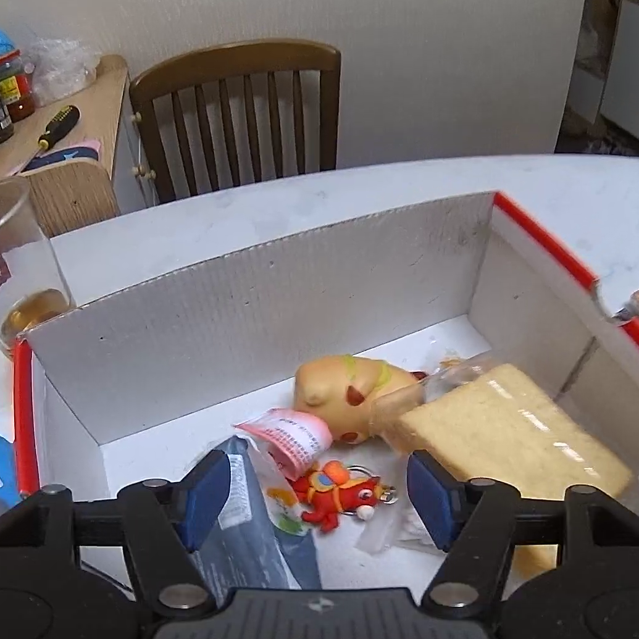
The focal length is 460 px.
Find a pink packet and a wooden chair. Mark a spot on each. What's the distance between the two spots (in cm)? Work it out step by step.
Pink packet: pixel (293, 438), depth ≈ 22.8 cm
Wooden chair: pixel (252, 59), depth ≈ 82.8 cm
Difference in the image plane ≈ 66.2 cm
Depth difference = 82.8 - 22.8 = 60.0 cm
Straight-line distance = sqrt(difference in the image plane^2 + depth difference^2) = sqrt(66.2^2 + 60.0^2) = 89.3 cm
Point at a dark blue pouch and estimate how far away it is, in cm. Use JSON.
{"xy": [250, 531], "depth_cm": 17.7}
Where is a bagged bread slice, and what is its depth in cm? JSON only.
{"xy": [503, 438], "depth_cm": 20.3}
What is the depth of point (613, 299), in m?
0.348
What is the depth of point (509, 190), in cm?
45.4
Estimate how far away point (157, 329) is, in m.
0.226
